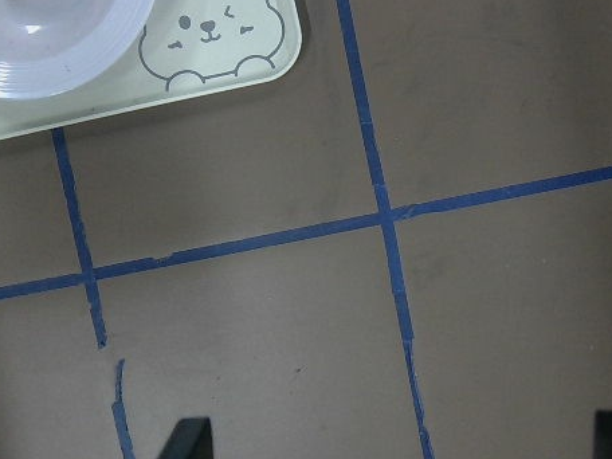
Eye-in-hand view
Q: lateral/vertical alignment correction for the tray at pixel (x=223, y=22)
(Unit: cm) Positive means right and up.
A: -11.4, 16.1
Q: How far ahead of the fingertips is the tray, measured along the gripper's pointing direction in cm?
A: 34.7
